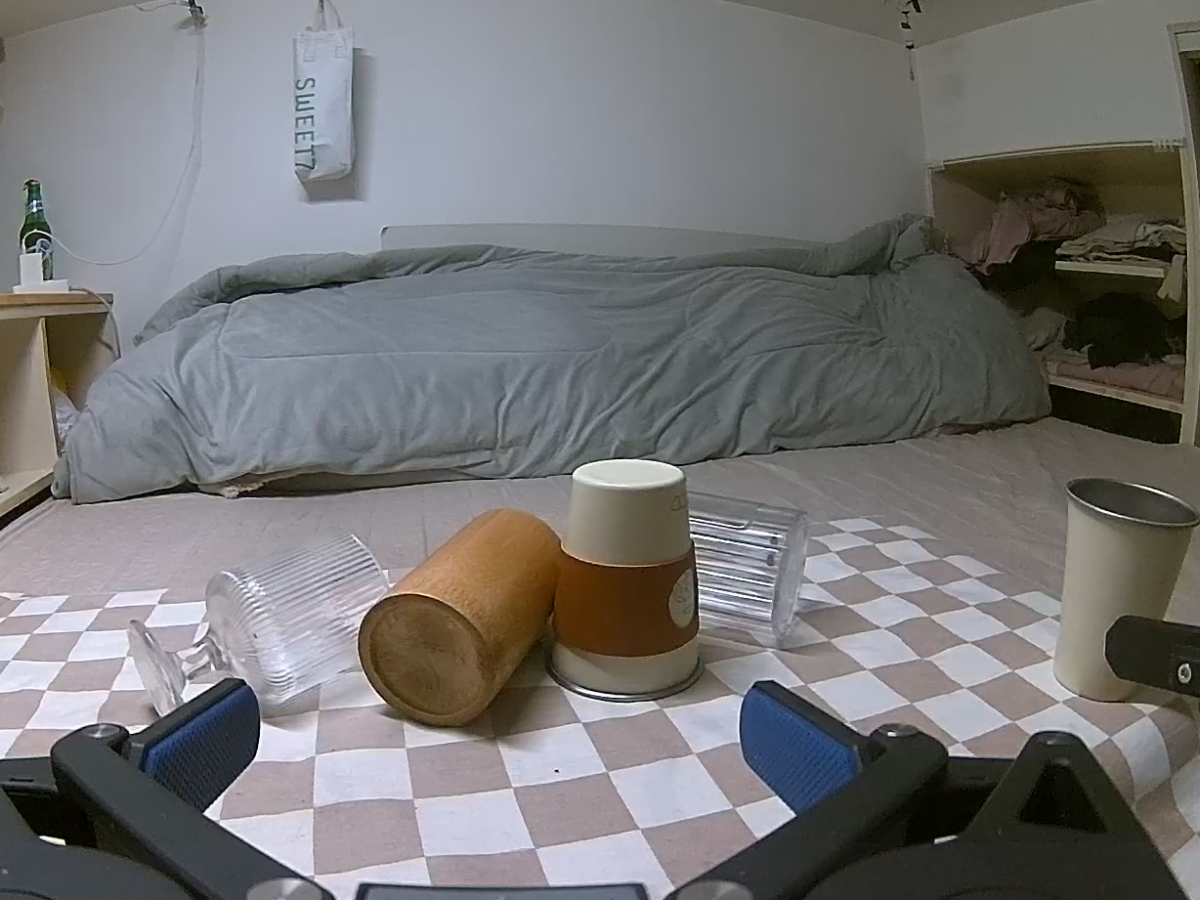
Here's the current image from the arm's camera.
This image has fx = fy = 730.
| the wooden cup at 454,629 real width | 6.2 centimeters |
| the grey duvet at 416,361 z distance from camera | 105.5 centimeters |
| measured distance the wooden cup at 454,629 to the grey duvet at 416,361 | 80.9 centimeters |
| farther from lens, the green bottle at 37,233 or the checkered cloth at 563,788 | the green bottle |
